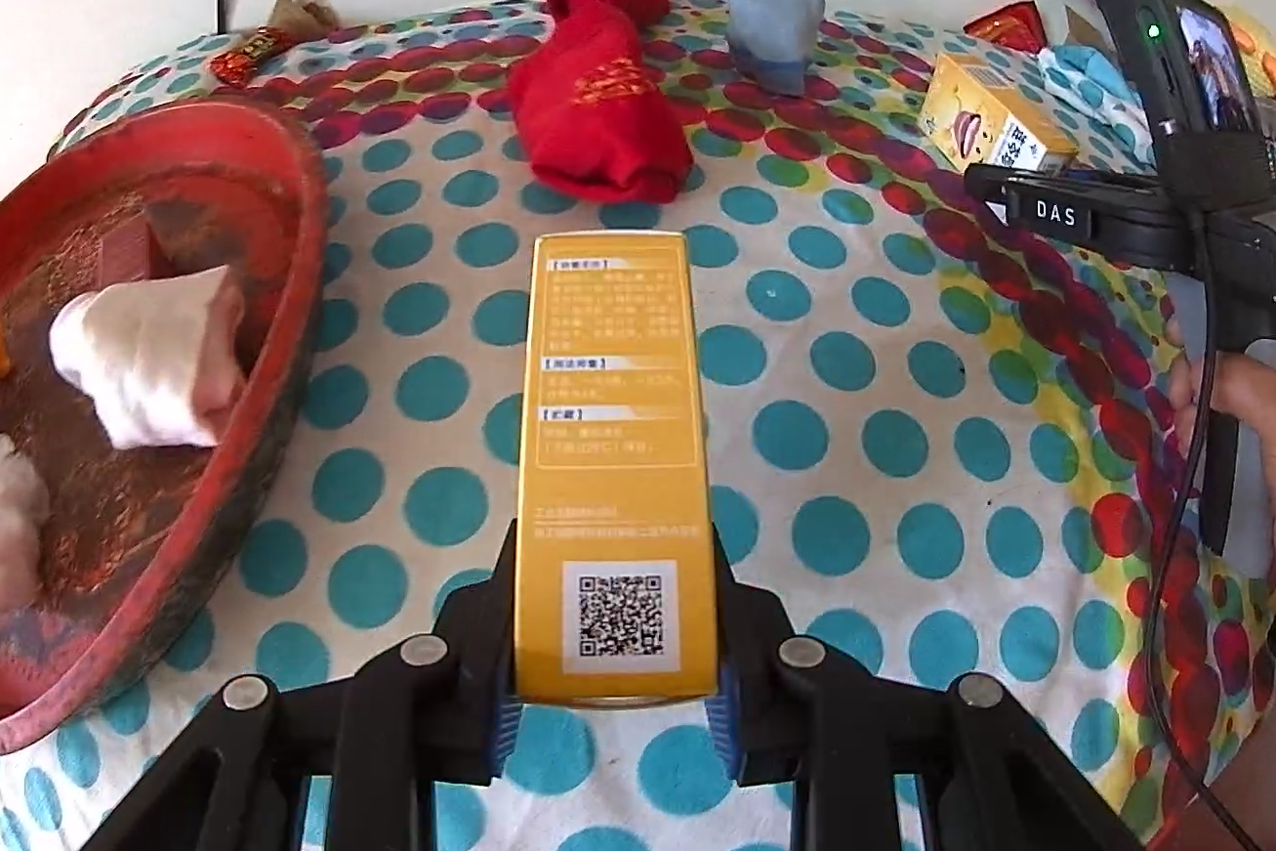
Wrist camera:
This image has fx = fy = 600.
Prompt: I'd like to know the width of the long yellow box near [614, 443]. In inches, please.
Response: 1 in

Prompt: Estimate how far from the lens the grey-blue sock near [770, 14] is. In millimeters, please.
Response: 258 mm

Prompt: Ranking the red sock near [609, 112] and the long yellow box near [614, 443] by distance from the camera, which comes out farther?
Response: The red sock

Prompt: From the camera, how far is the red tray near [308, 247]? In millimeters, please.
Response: 169 mm

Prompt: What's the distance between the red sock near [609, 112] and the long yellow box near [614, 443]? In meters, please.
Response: 0.15 m

